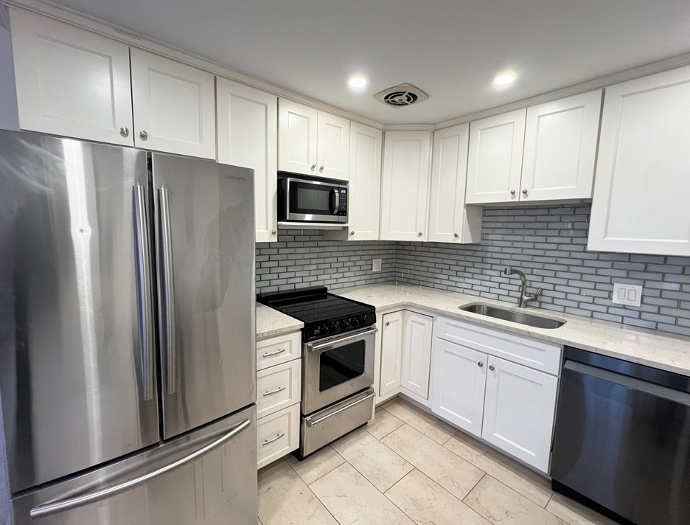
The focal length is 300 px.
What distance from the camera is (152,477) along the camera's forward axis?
116cm

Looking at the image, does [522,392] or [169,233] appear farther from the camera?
[522,392]

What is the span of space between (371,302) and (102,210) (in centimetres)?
183

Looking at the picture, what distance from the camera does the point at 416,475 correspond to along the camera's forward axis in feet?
6.33

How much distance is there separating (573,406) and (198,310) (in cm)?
201

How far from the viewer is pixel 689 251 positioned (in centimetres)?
154

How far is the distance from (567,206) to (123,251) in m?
2.66

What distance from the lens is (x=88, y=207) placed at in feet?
3.14

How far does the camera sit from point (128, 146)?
1480 millimetres

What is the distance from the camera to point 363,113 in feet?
7.73

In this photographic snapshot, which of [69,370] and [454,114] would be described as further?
[454,114]

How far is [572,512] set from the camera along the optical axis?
1709mm

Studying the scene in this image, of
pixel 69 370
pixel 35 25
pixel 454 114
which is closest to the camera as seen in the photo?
pixel 69 370

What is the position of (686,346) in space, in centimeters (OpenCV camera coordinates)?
(183, 45, 161)

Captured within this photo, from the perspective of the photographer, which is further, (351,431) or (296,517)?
(351,431)

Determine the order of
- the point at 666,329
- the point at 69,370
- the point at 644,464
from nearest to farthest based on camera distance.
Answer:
the point at 69,370, the point at 644,464, the point at 666,329

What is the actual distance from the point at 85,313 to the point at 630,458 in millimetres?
2490

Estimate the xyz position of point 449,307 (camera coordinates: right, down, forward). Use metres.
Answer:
(0.81, 0.35, 2.34)

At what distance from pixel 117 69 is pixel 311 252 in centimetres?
169

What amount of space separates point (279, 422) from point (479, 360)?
140cm

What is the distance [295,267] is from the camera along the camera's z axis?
8.37 ft

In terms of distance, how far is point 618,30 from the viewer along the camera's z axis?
131 cm

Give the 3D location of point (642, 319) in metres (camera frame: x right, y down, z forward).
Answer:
(1.89, 0.36, 1.91)
